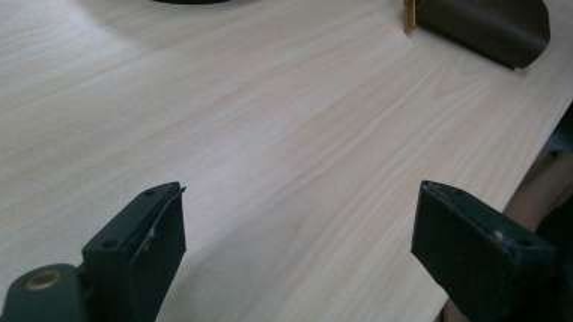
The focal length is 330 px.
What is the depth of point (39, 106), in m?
0.15
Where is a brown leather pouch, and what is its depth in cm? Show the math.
Pixel: (501, 27)
Edge pixels: (442, 33), (549, 33)
Span in the image = 549 − 442 = 107 px
Actual span ≈ 7.4 cm
Distance from the camera = focal length × actual span ÷ span in the image = 330 × 7.4 ÷ 107 = 22.8 cm
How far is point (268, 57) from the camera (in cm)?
19.6
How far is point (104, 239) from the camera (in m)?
0.07
